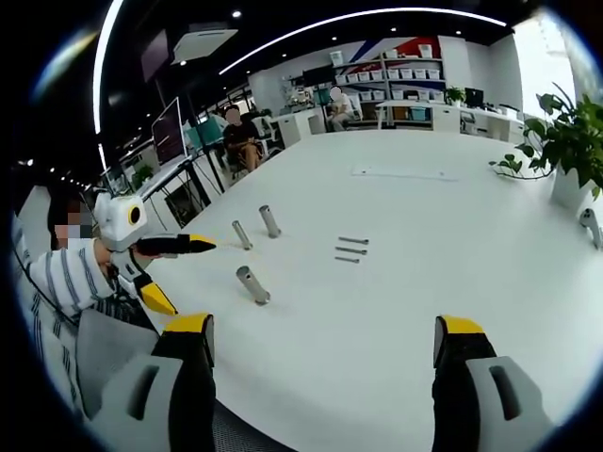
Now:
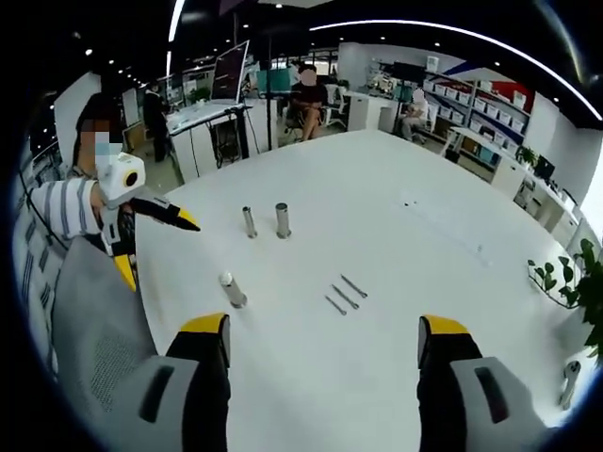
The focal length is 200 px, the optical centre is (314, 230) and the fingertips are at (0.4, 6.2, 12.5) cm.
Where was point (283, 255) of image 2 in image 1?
[282, 248]
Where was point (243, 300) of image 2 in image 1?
[267, 296]
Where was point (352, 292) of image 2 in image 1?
[354, 244]
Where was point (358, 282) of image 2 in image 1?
[355, 236]
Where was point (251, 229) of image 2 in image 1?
[245, 241]
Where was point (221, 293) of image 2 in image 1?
[244, 293]
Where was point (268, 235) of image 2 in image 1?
[263, 240]
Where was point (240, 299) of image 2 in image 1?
[263, 296]
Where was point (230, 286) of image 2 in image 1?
[250, 278]
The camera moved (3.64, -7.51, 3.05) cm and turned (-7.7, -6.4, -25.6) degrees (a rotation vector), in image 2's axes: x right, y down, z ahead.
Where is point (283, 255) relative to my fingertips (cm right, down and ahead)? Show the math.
Match in image 1: (282, 248)
Lens distortion: small
With the camera's turn undone = (282, 248) rotated by (7.7, 6.4, 25.6) degrees = (305, 211)
Shift in y = 211 − 255 = -44 px
Pixels from centre = 211 − 230 = -19 px
Depth = (focal length × move down − pixels from centre × move ahead) / shift = (200 × (-7.51) − (-19) × 3.05) / (-44) = (-1502 − (-57.95)) / (-44) = -1444.05 / (-44) = 32.8 cm
Right of the camera ≈ -5.2 cm
Down from the camera ≈ 4.3 cm
Offset = (right, down, depth) − fingertips = (-5.2, 4.3, 32.8) − (0.4, 6.2, 12.5) = (-5.6, -1.9, 20.3) cm
Would closing now pinch that exact spot? no
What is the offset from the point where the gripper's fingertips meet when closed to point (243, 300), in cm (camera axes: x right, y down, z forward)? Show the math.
Match in image 1: (267, 296)
Lens distortion: too large to triangulate
Depth ≈ 25.3 cm
Right of the camera ≈ -9.9 cm
Down from the camera ≈ 9.9 cm
Offset = (right, down, depth) − fingertips = (-9.9, 9.9, 25.3) − (0.4, 6.2, 12.5) = (-10.3, 3.7, 12.8) cm
Would closing now pinch that exact spot? no
